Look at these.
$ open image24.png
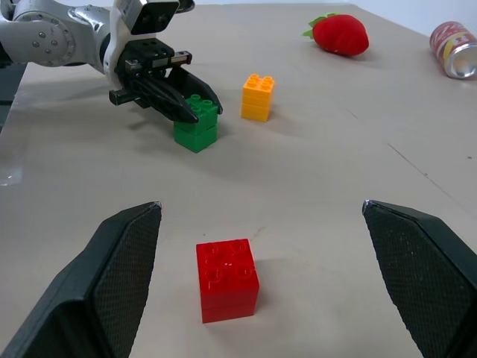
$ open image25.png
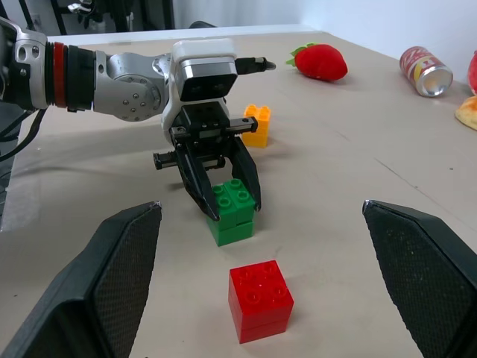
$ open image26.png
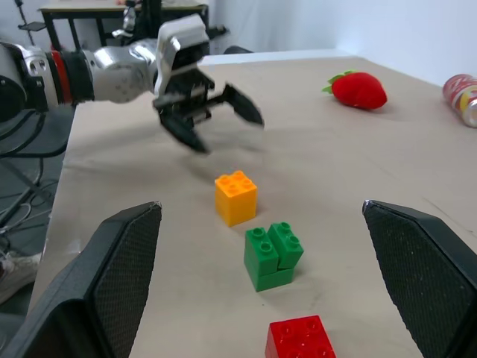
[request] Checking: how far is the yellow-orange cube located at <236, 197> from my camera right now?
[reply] approx. 26.6 cm
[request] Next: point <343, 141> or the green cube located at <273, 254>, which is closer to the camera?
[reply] the green cube located at <273, 254>
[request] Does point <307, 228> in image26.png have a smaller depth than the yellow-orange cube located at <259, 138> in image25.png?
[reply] yes
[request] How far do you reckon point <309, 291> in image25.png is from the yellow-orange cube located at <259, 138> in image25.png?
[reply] approx. 19.0 cm
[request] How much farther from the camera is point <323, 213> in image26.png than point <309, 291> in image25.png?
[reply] 9.3 cm
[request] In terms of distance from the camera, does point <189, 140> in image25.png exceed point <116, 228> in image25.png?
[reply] yes
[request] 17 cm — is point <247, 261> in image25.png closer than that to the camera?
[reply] no
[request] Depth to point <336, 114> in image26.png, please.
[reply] approx. 51.0 cm
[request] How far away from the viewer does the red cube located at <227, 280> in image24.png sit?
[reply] approx. 14.8 cm
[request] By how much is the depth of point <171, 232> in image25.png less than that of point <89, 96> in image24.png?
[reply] 10.4 cm
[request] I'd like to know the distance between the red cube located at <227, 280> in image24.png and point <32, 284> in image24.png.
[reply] approx. 12.5 cm
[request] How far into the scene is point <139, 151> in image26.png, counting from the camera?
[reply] approx. 39.8 cm
